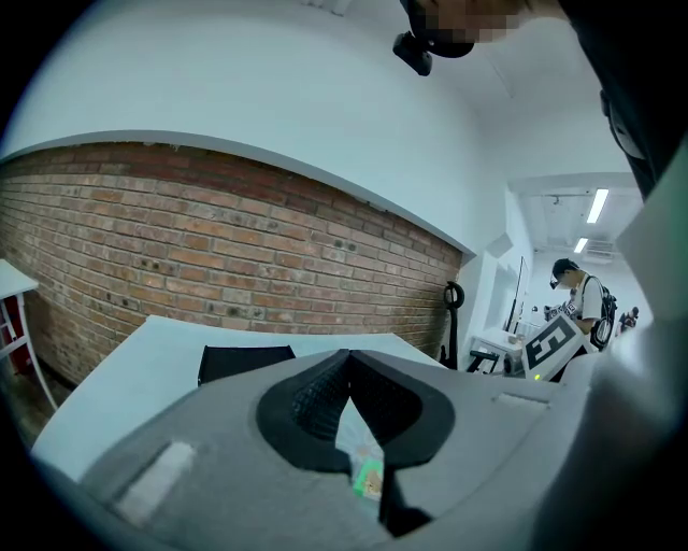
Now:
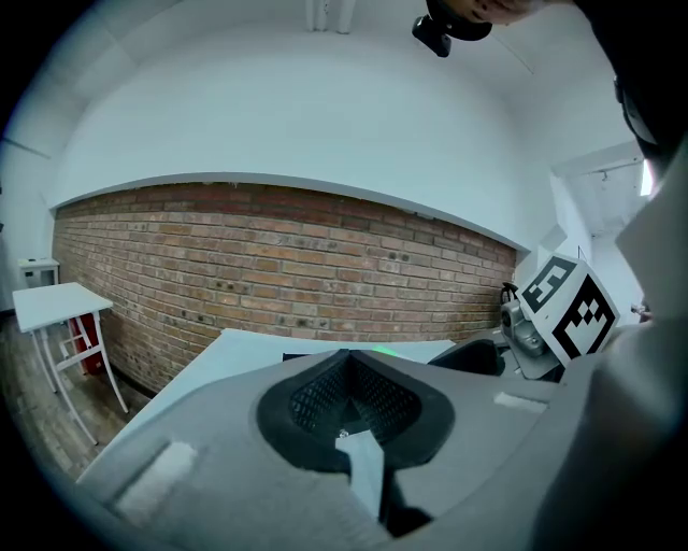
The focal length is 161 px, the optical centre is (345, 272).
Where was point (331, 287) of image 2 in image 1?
[268, 273]
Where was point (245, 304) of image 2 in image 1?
[171, 287]
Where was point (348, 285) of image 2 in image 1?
[287, 272]
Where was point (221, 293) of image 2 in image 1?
[146, 273]
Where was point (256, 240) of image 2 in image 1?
[187, 212]
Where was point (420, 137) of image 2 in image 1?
[385, 126]
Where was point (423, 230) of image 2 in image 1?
[372, 221]
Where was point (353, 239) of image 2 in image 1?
[296, 221]
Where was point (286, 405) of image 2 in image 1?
on the gripper
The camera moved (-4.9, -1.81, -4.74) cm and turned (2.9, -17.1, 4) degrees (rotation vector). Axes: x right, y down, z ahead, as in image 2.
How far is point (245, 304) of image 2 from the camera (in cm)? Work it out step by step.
Same point in image 1: (171, 287)
Lens distortion: too large to triangulate
Depth by eye ≈ 64.0 cm
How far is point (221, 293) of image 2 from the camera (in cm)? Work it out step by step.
Same point in image 1: (146, 273)
Lens distortion: too large to triangulate
Depth by eye ≈ 61.9 cm
